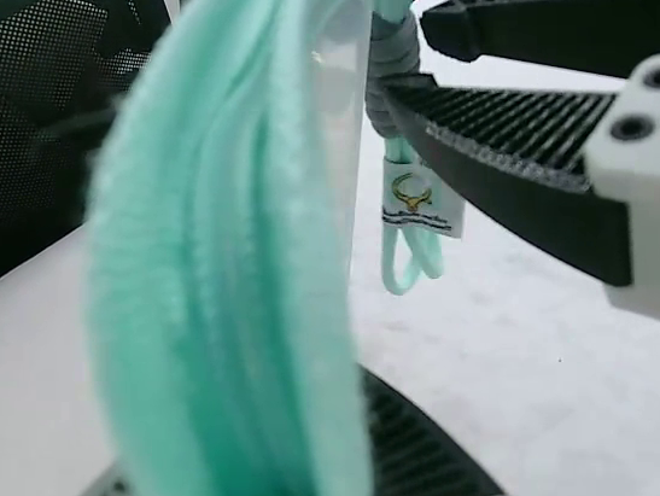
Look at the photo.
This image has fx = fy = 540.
<question>What depth does the camera see pixel (375, 244) at?</question>
<answer>0.311 metres</answer>
<question>Estimate how far from the lens pixel (409, 339) is.</question>
<answer>0.264 metres</answer>
<question>Camera-to-pixel (532, 494) range?</question>
<answer>0.205 metres</answer>
